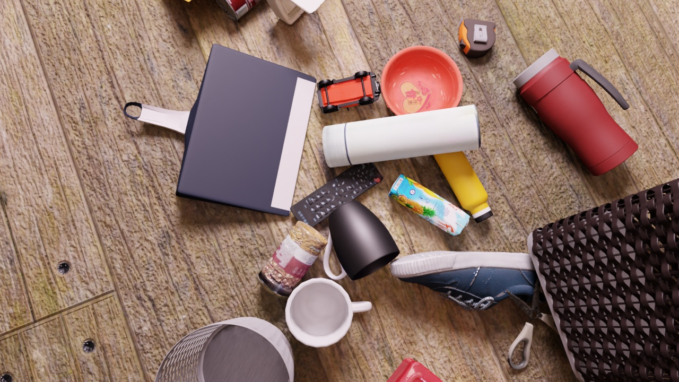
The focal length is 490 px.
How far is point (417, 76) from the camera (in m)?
0.762
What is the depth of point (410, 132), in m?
0.697
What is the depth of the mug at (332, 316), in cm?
70.1
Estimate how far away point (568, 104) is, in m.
0.716
